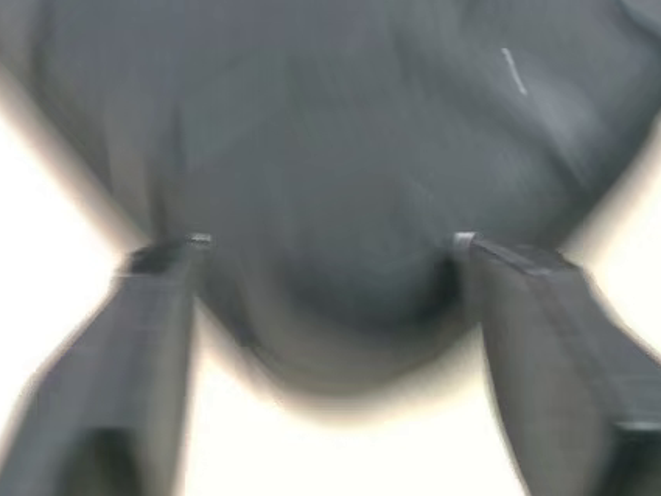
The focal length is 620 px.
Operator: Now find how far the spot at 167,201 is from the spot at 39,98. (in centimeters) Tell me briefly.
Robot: 5.9 cm or so.
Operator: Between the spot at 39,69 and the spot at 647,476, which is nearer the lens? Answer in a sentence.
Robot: It's the spot at 647,476.
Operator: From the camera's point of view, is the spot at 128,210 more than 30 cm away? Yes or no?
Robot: No
